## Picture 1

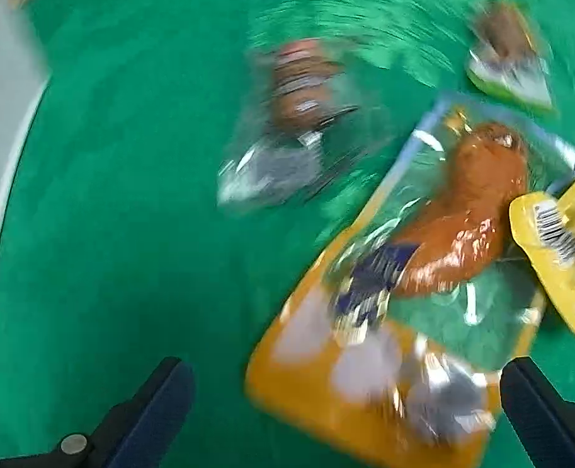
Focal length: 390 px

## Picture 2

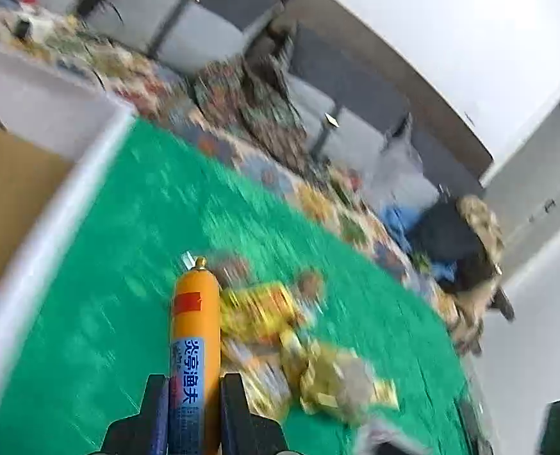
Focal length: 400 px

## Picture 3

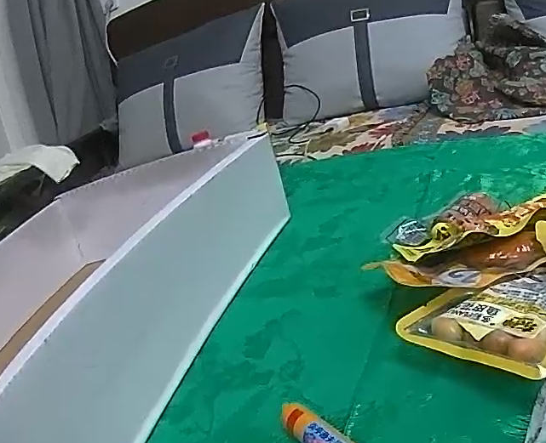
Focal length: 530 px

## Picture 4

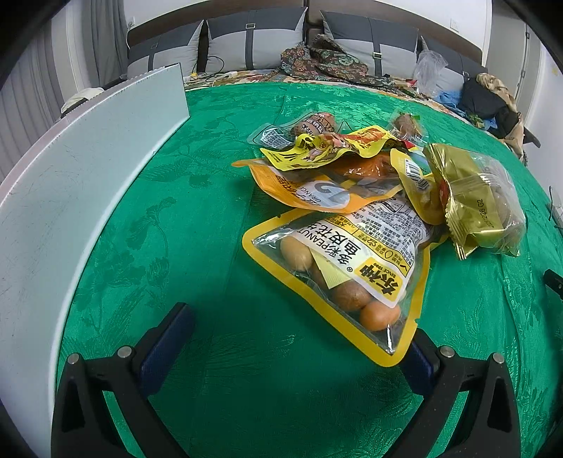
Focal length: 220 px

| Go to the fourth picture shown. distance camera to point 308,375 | 0.093 m |
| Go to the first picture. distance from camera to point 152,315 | 0.153 m |
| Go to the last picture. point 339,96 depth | 0.339 m |
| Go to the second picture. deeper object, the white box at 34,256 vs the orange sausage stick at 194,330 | The white box |
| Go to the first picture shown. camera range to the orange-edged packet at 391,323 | 0.138 m |
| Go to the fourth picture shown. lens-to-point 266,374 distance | 0.094 m |
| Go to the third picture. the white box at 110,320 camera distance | 0.300 m |
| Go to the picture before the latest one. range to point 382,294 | 0.370 m |
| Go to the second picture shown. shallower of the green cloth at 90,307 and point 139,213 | The green cloth at 90,307 |
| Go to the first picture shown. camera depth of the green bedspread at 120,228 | 0.173 m |
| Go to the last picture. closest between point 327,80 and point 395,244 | Point 395,244 |
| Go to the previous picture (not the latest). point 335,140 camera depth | 1.195 m |
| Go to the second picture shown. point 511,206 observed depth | 2.582 m |
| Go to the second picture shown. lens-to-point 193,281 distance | 0.131 m |
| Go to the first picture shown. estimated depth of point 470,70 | 0.204 m |
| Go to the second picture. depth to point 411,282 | 1.281 m |
